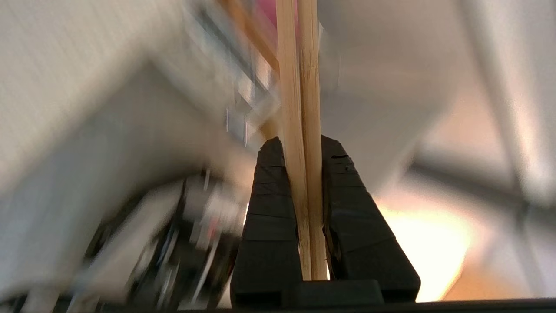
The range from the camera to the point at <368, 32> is 22 in.
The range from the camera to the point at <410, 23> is 18 in.
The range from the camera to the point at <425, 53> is 20 in.
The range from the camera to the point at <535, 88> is 18 in.
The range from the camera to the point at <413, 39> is 19 in.
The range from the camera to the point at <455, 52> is 18 in.
